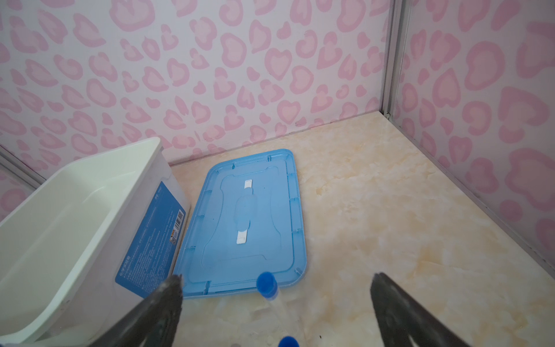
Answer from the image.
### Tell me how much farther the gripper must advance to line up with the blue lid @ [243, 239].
About 223 mm, forward only.

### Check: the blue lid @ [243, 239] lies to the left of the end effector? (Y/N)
Y

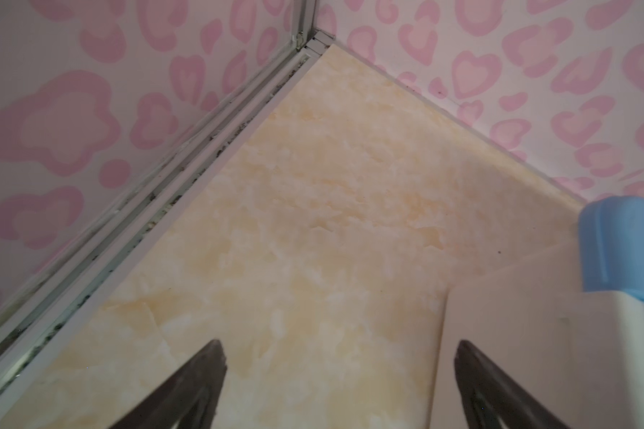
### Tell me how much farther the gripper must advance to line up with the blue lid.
About 54 mm, forward only.

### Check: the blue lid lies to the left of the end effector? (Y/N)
N

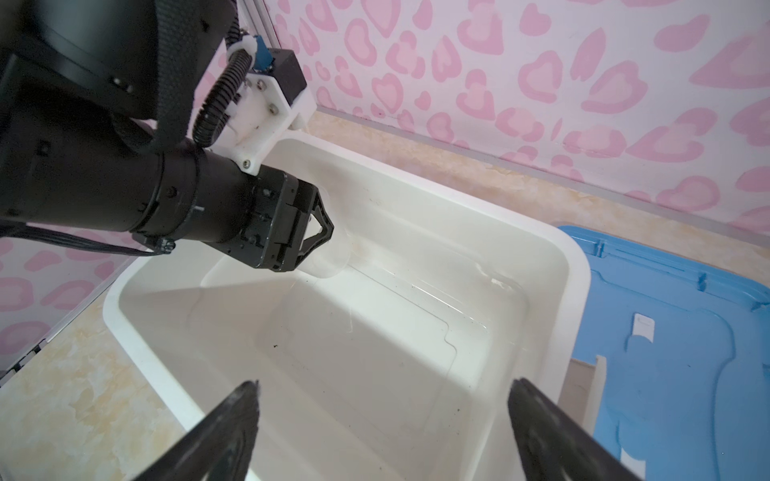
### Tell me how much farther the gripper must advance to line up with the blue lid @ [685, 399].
About 109 mm, forward only.

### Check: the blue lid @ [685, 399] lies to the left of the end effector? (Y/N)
N

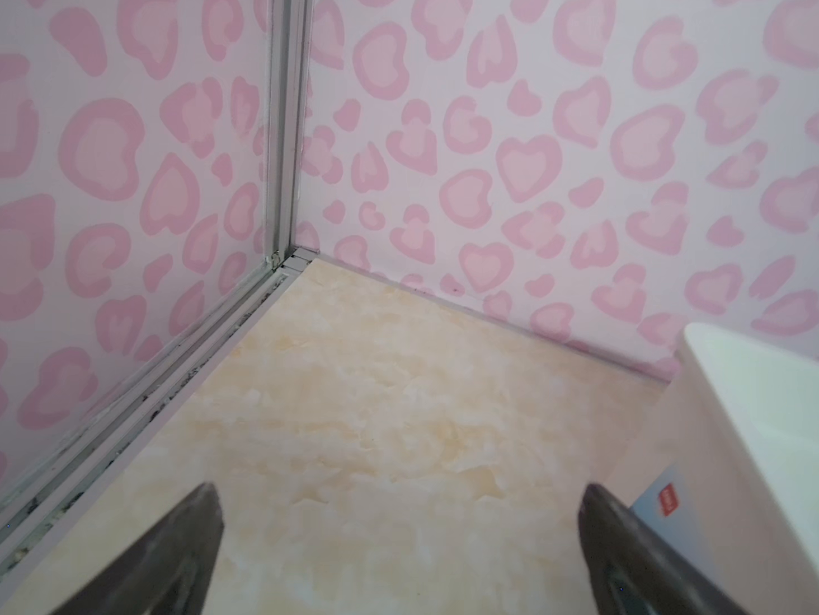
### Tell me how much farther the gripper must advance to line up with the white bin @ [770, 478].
About 52 mm, forward only.

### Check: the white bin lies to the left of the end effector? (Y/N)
N

